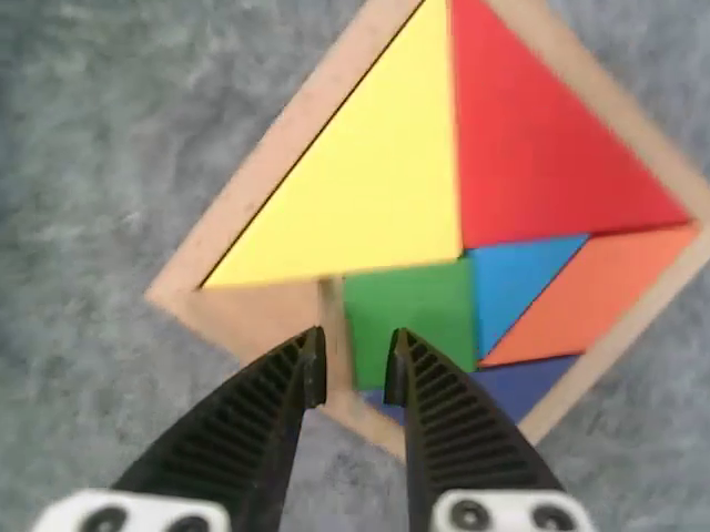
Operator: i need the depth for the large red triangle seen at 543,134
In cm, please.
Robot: Approximately 14.9 centimetres.
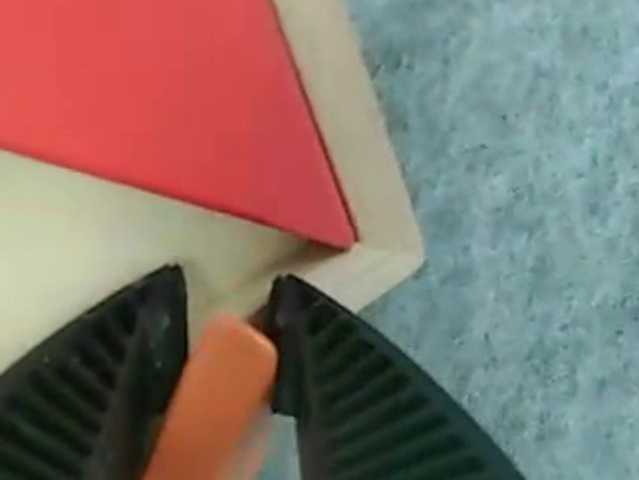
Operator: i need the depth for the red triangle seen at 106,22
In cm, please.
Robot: Approximately 11.4 centimetres.
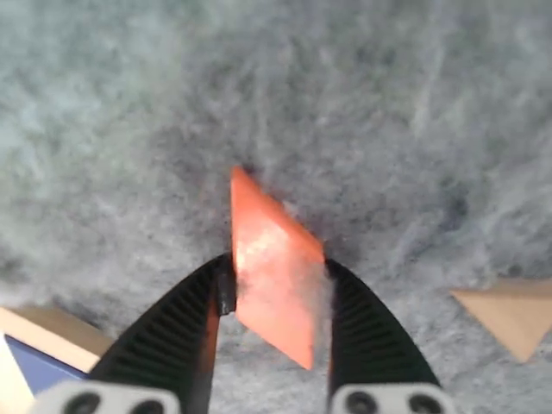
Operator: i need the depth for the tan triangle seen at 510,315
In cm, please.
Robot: Approximately 12.4 centimetres.
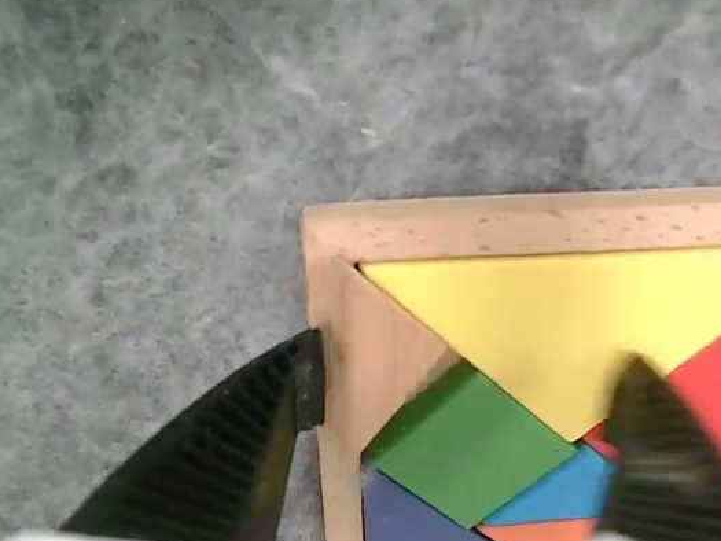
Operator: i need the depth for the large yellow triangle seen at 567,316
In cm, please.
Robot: Approximately 14.1 centimetres.
